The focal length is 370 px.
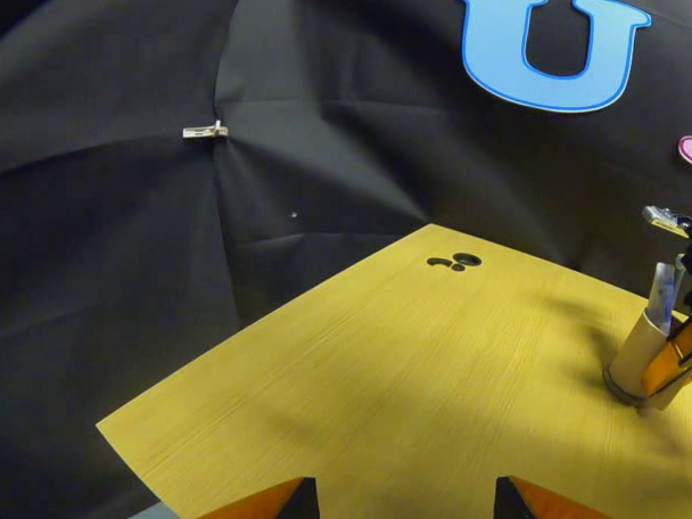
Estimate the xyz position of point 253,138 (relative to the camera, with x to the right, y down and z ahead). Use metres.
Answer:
(-0.192, -0.281, 0.688)

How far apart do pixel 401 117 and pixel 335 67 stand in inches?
7.43

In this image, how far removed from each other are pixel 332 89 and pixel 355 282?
0.457 metres

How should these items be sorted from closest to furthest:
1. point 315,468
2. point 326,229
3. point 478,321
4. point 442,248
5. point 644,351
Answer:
1. point 315,468
2. point 644,351
3. point 478,321
4. point 442,248
5. point 326,229

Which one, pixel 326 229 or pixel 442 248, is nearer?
pixel 442 248

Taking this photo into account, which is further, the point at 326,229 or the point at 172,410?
the point at 326,229

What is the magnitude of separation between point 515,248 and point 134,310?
76.2 centimetres

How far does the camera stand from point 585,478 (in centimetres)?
21.1

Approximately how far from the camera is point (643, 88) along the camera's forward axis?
1.272 feet

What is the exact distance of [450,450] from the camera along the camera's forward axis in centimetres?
26.1

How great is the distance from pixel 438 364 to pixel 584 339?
0.771 ft

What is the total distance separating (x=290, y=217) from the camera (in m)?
0.760

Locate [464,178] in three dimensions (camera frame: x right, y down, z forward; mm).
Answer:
(222, -187, 672)

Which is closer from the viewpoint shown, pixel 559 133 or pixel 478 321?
pixel 478 321

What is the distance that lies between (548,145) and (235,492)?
0.699m

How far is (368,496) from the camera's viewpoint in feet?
0.725

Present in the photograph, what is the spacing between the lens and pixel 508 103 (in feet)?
1.786

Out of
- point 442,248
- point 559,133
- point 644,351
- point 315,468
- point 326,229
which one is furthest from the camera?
point 326,229

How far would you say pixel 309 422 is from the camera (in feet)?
0.964

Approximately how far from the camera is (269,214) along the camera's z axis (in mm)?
747

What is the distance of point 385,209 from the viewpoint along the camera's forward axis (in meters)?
0.756

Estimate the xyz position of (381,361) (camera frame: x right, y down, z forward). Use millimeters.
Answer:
(37, 124, 377)

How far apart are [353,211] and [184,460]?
0.613 m
